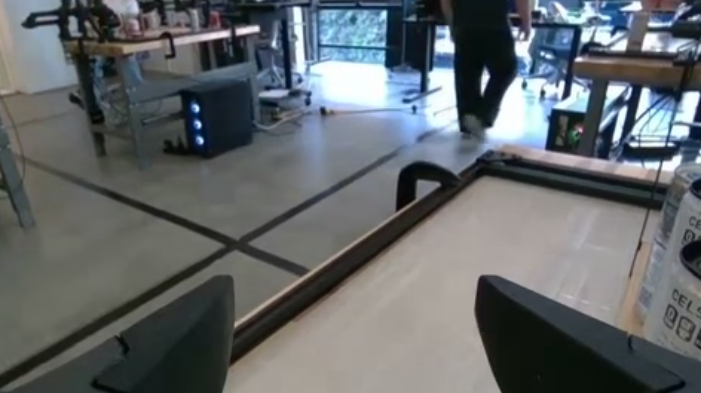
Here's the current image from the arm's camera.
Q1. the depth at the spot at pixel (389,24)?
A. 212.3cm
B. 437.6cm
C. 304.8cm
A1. B.

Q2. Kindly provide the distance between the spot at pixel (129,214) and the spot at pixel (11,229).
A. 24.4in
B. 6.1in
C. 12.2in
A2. A.

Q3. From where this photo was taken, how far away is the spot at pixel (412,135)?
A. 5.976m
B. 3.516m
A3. B.

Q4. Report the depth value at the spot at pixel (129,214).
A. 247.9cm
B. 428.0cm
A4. A.

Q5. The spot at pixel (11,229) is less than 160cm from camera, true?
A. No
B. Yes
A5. A.

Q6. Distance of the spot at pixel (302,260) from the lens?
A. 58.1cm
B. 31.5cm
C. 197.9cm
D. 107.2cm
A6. C.

